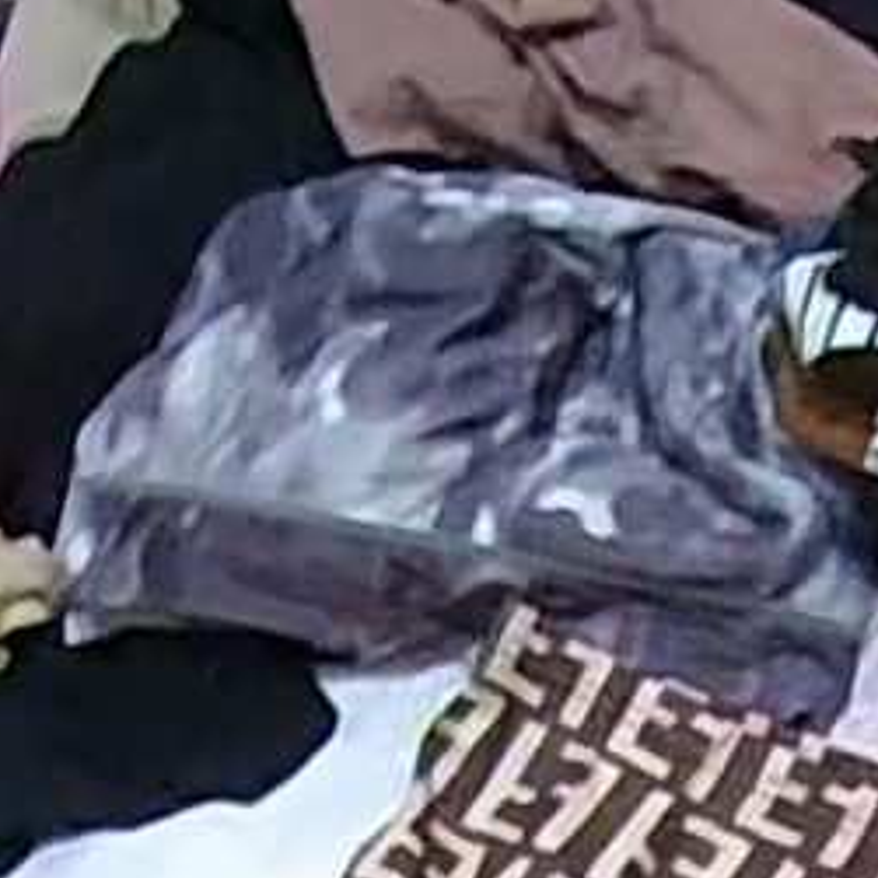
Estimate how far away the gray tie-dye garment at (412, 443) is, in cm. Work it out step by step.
Opposite edges: (69, 473), (865, 563)
True span ~ 29.2 cm
Span in pixels = sqrt((865 - 69)**2 + (563 - 473)**2) = 801 px
Focal length ~ 1950 px
Distance = focal length * true span / span in pixels = 1950 * 29.2 / 801 = 71.1 cm
